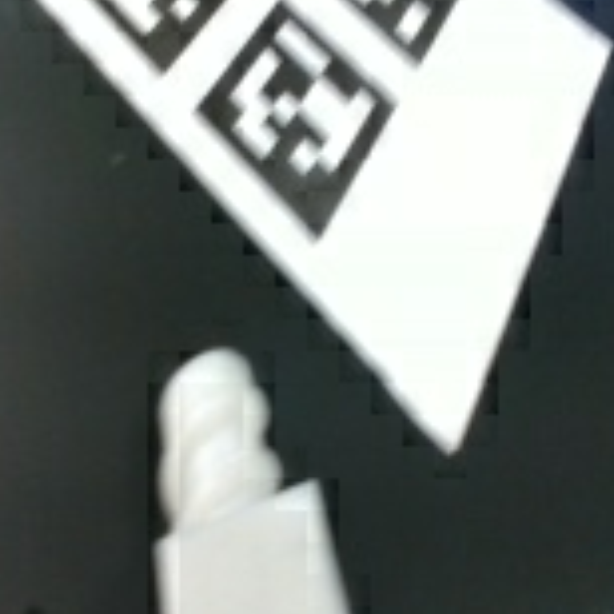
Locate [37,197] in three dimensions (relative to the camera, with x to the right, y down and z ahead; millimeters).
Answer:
(-77, -18, 177)

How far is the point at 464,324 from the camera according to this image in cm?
18.1

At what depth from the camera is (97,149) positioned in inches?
7.36

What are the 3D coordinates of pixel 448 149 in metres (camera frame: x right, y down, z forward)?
(0.046, -0.029, 0.207)

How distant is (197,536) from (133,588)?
0.112 feet

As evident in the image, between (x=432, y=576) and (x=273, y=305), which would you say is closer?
(x=432, y=576)

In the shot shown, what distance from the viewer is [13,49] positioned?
197 millimetres

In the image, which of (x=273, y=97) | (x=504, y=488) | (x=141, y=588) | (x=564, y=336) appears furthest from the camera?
(x=273, y=97)

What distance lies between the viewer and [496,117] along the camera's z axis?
21.6 centimetres

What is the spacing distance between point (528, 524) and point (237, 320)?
0.08 m

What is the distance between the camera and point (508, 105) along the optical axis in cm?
21.9

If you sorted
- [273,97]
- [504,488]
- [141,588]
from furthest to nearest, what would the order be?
[273,97] → [504,488] → [141,588]

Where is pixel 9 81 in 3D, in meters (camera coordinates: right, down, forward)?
(-0.091, -0.039, 0.192)

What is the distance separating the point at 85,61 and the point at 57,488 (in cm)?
8.7

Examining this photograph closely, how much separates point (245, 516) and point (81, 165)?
9.7 cm

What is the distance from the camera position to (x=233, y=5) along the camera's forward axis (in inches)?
8.63

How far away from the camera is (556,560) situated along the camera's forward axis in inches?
6.22

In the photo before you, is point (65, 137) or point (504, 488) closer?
point (504, 488)

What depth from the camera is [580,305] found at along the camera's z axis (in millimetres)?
191

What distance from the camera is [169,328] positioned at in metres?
0.17

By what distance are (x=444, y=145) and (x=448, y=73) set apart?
2.1cm

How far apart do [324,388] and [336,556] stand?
0.03 m

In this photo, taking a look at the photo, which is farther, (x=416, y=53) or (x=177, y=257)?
(x=416, y=53)
